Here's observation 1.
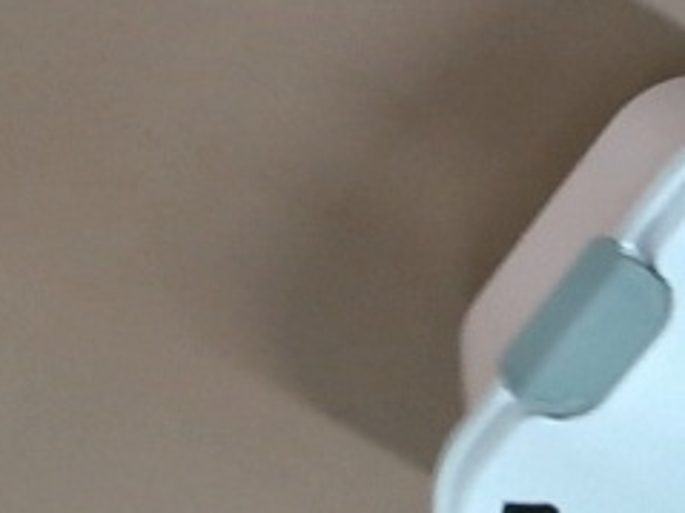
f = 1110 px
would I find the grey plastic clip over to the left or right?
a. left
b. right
b
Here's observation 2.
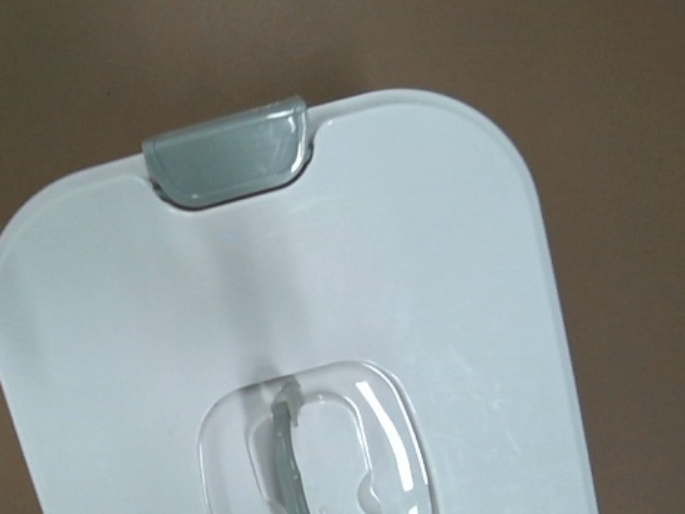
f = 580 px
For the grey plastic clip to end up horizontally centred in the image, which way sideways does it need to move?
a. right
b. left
a
